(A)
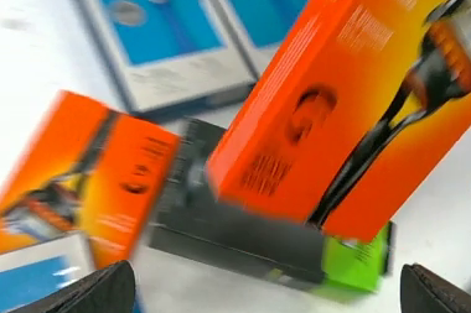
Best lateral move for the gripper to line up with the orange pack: right.
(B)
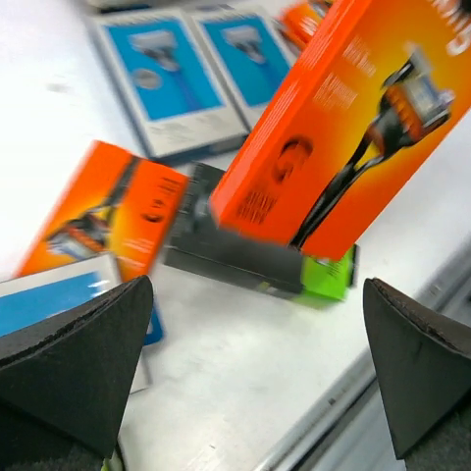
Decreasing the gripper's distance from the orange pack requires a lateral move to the right.
